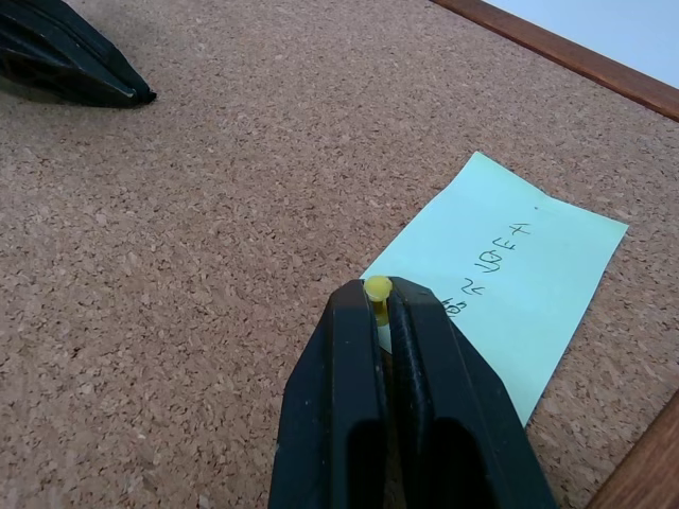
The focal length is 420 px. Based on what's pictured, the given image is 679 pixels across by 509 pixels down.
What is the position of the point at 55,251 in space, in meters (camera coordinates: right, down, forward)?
(-0.079, -0.001, 0.116)

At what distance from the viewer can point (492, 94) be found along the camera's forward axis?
167mm

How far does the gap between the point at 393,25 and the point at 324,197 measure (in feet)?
0.397

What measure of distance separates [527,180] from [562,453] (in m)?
0.085

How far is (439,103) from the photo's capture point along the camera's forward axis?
0.162m

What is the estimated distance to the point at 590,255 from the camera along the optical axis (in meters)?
0.118

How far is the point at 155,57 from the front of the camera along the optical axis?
0.584 ft

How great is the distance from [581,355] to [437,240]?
4.6 centimetres

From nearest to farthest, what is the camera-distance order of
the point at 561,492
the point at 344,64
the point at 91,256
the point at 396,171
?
the point at 561,492
the point at 91,256
the point at 396,171
the point at 344,64

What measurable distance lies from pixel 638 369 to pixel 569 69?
14.1cm

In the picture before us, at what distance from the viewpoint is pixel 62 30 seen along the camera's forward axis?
0.145m

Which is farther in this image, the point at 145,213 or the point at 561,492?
the point at 145,213

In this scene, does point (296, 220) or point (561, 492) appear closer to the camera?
point (561, 492)

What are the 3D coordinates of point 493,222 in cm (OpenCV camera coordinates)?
(4.8, -1.0, 12.5)

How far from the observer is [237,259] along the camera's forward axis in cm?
11.6

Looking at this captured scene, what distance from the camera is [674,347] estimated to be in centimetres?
10.3

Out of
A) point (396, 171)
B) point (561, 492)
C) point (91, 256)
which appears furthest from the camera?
point (396, 171)

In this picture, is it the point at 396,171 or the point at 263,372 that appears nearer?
the point at 263,372

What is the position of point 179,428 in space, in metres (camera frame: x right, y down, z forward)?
(-0.033, 0.037, 0.089)

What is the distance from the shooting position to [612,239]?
122mm

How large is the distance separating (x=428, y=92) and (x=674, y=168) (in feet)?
0.298

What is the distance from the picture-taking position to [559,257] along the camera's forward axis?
0.383 feet

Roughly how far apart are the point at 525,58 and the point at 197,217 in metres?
0.160
